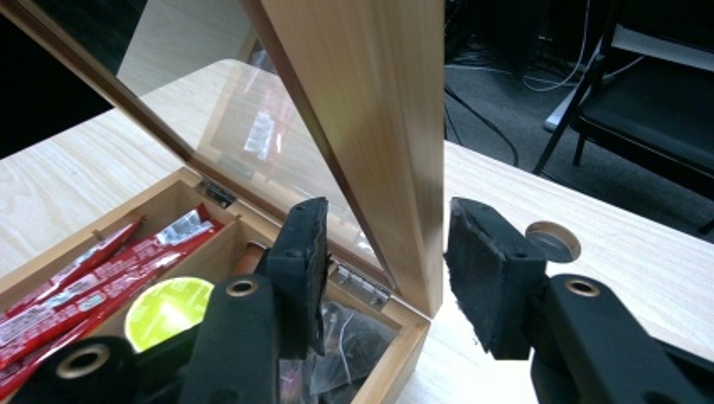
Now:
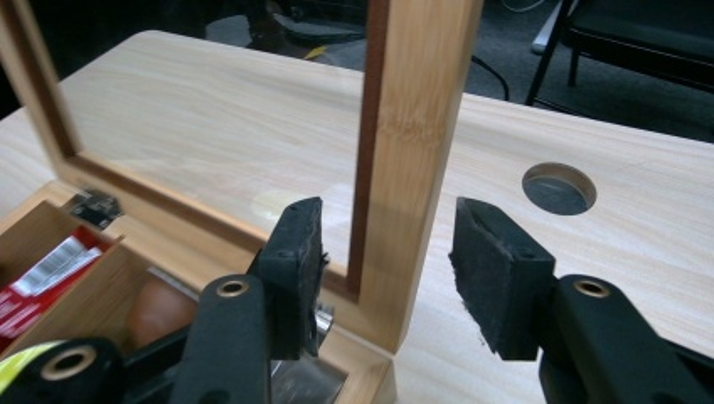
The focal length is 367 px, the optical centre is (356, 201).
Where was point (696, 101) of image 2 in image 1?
[686, 199]
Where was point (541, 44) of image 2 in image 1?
[553, 123]
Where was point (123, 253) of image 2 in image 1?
[239, 227]
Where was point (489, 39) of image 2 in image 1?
[506, 110]
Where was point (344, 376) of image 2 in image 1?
[398, 327]
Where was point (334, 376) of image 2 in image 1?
[390, 326]
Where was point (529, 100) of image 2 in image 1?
[536, 170]
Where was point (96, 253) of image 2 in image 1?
[210, 224]
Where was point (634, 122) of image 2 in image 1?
[628, 207]
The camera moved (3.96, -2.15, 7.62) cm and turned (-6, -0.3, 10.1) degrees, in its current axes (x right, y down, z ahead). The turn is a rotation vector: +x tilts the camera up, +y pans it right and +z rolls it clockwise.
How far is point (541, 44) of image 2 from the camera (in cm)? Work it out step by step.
Same point in image 1: (553, 123)
Lens distortion: small
With the camera's turn undone = (553, 123) rotated by (6, 0.3, -10.1) degrees = (541, 46)
Disparity in y = 46 - 44 = 2 px, too small to triangulate
Estimated depth ~ 138.1 cm
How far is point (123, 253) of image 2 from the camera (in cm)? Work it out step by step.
Same point in image 1: (239, 227)
Lens distortion: small
With the camera's turn undone = (239, 227) rotated by (6, 0.3, -10.1) degrees = (245, 209)
Disparity in x = 245 - 123 = 122 px
Pixels from centre = 245 - 356 = -111 px
Depth = (focal length * move right - pixels from centre * move ahead) / disparity = (367 * 3.96 - (-111) * 7.62) / 122 = (1453.32 - (-845.82)) / 122 = 2299.14 / 122 = 18.8 cm
